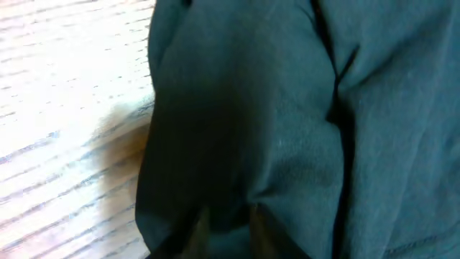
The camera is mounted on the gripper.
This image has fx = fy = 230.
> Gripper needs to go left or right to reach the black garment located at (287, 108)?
Right
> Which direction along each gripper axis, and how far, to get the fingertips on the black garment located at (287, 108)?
0.035 m to the right, then 0.025 m up, then 0.058 m forward
